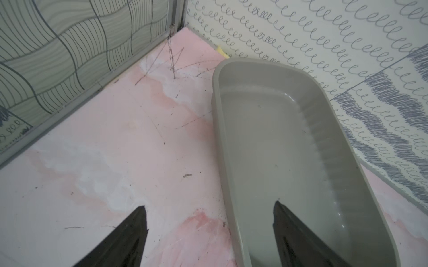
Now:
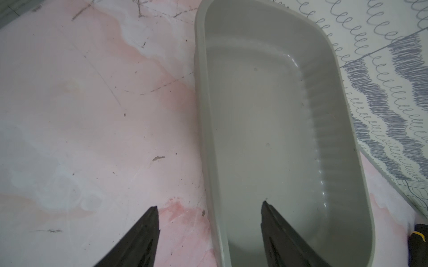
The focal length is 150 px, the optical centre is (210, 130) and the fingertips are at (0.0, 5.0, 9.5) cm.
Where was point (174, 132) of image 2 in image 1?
[199, 155]
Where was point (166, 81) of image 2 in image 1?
[192, 119]
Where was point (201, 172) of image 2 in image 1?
[220, 188]
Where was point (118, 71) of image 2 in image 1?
[160, 114]
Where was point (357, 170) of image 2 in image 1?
[364, 187]
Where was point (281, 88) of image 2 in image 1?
[282, 119]
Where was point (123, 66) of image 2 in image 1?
[163, 110]
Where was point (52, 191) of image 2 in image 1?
[117, 196]
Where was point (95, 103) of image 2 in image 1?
[145, 136]
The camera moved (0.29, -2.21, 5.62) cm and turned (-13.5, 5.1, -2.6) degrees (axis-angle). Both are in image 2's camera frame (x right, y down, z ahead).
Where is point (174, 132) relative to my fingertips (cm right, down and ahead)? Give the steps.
In image 1: (199, 155)
Lens distortion: small, but non-square pixels can throw off triangulation
Estimated depth ≈ 18.4 cm
Right of the camera = (x - centre x) · depth / focal length = (174 - 210) · 18.4 / 150 = -4.4 cm
Down from the camera = (y - centre y) · depth / focal length = (132 - 130) · 18.4 / 150 = 0.2 cm
Offset = (right, down, depth) - fingertips = (-4.4, 0.2, 18.4) - (0.0, 5.0, 9.5) = (-4.4, -4.8, 8.9) cm
If I closed now, would that point be between the fingertips? no
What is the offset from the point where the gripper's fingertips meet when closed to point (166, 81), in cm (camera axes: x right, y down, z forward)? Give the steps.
In image 1: (192, 119)
Lens distortion: small
Corrected for the turn = (192, 119) rotated by (13.5, -5.1, 2.6) degrees = (178, 80)
Disparity in x = 178 - 166 = 12 px
Pixels from centre = 178 - 210 = -32 px
Depth = (focal length · move right - pixels from centre · move ahead) / disparity = (150 · 0.29 - (-32) · 5.62) / 12 = (43.5 - (-179.84)) / 12 = 223.34 / 12 = 18.6 cm
Right of the camera ≈ -5.5 cm
Down from the camera ≈ -5.6 cm
Offset = (right, down, depth) - fingertips = (-5.5, -5.6, 18.6) - (0.0, 5.0, 9.5) = (-5.5, -10.6, 9.1) cm
If I closed now, would that point be between the fingertips? no
